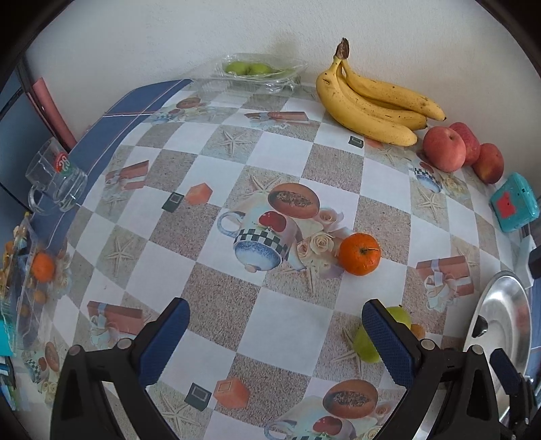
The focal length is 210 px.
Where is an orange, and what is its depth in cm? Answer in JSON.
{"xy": [359, 254], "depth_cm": 15.5}
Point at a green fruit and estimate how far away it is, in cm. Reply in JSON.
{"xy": [237, 67], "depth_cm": 29.5}
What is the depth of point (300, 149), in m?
0.233
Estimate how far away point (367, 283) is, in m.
0.171
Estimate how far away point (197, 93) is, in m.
0.315
